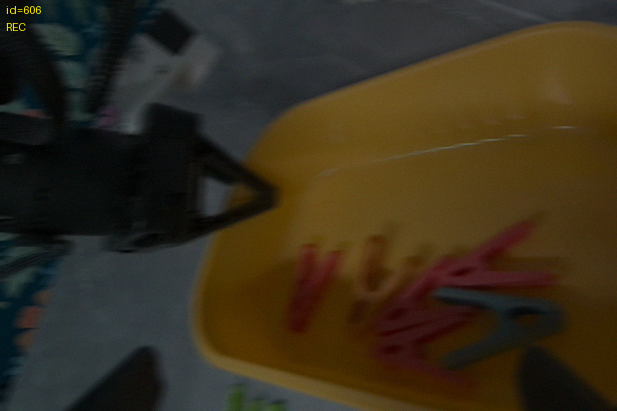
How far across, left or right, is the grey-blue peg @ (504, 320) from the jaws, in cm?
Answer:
9.9 cm right
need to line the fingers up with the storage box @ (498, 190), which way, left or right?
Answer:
Right
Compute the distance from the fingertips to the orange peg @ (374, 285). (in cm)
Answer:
Approx. 17.9 cm
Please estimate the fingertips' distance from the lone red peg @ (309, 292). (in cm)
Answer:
Approx. 19.5 cm
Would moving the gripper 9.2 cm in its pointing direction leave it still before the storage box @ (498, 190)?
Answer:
Yep
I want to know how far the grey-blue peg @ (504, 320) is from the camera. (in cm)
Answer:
Approx. 20.8 cm
